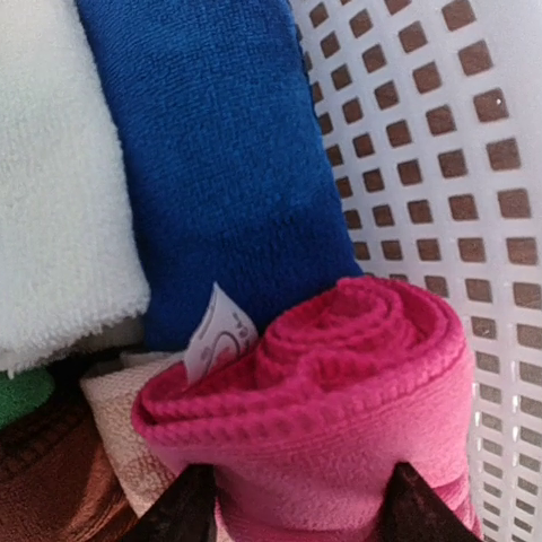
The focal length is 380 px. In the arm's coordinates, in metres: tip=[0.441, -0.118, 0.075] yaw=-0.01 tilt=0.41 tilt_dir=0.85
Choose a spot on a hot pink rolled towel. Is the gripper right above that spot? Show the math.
Hot pink rolled towel: pixel (320, 383)
Spot straight below the gripper: (299, 479)
Gap right in the image ≈ -0.002 m
Gap up in the image ≈ 0.037 m
Image right, in the arm's axes = (cos(yaw), sin(yaw)) = (cos(-0.01), sin(-0.01)) = (1.000, -0.010)
Image up, in the arm's axes = (-sin(yaw), cos(yaw)) = (0.010, 1.000)
Move = gap right × image right + gap up × image up = -0.002 × (1.000, -0.010) + 0.037 × (0.010, 1.000) = (-0.002, 0.037) m
Target = tip + move = (0.441, -0.118) + (-0.002, 0.037) = (0.439, -0.081) m
Length of the move = √((-0.002)² + 0.037²) = 0.037 m
Lined up (within 0.02 m)? 0.037 ≥ 0.02, so no
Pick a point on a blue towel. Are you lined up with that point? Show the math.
Blue towel: pixel (207, 147)
Spot straight below the gripper: (299, 479)
Gap right in the image ≈ -0.021 m
Gap up in the image ≈ 0.083 m
Image right, in the arm's axes = (cos(yaw), sin(yaw)) = (cos(-0.01), sin(-0.01)) = (1.000, -0.010)
Image up, in the arm's axes = (-sin(yaw), cos(yaw)) = (0.010, 1.000)
Move = gap right × image right + gap up × image up = -0.021 × (1.000, -0.010) + 0.083 × (0.010, 1.000) = (-0.020, 0.083) m
Target = tip + move = (0.441, -0.118) + (-0.020, 0.083) = (0.421, -0.035) m
Length of the move = √((-0.020)² + 0.083²) = 0.085 m
Lined up (within 0.02 m)? 0.085 ≥ 0.02, so no
